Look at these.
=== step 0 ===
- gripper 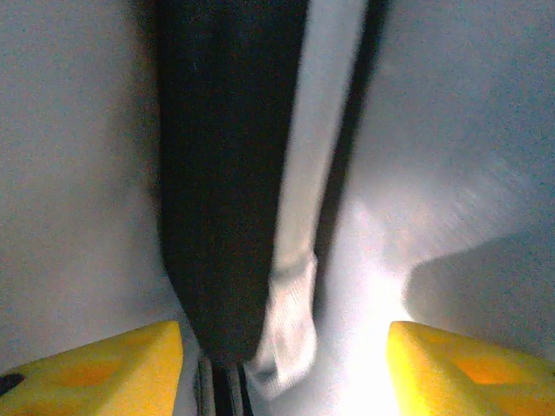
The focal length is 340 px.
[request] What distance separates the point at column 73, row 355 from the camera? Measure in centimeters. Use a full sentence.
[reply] The point at column 73, row 355 appears at a camera distance of 7.1cm.
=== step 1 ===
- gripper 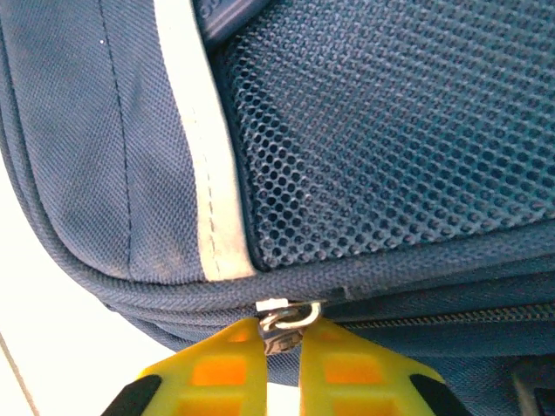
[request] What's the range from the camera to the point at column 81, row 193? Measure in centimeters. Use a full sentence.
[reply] From the look of it, the point at column 81, row 193 is 11.0cm from the camera.
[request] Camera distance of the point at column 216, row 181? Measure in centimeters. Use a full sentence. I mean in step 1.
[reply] The camera is separated from the point at column 216, row 181 by 9.0cm.
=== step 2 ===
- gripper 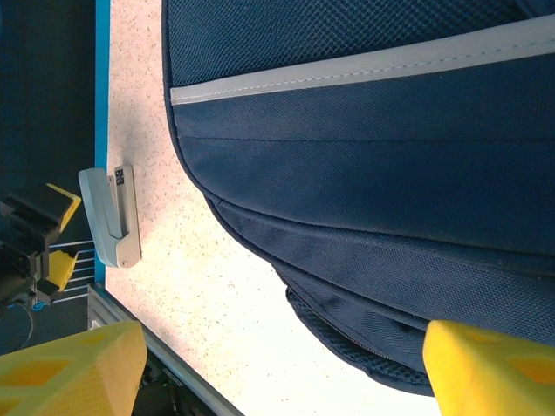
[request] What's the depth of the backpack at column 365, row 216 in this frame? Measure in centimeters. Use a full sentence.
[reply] The camera sees the backpack at column 365, row 216 at a depth of 12.5cm.
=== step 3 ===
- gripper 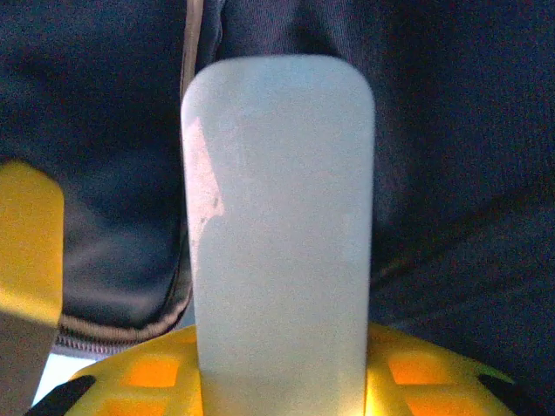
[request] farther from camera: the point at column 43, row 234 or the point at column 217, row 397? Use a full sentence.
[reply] When the point at column 43, row 234 and the point at column 217, row 397 are compared by camera distance, the farther is the point at column 43, row 234.
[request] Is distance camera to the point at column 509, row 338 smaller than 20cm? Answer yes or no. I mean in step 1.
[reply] yes
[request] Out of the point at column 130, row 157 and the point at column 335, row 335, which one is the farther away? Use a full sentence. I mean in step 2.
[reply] When the point at column 130, row 157 and the point at column 335, row 335 are compared by camera distance, the farther is the point at column 130, row 157.
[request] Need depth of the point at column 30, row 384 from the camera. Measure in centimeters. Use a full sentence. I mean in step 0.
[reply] The depth of the point at column 30, row 384 is 6.1cm.
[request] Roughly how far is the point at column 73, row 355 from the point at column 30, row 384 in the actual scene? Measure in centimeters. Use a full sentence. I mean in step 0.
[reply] The point at column 30, row 384 lies at a distance from the point at column 73, row 355 of about 1.1cm.
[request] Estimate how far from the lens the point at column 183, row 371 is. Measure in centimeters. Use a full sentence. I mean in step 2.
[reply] The range from the camera to the point at column 183, row 371 is 45.0cm.
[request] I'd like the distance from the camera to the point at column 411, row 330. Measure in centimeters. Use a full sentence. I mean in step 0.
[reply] The estimated depth of the point at column 411, row 330 from the camera is 8.1cm.
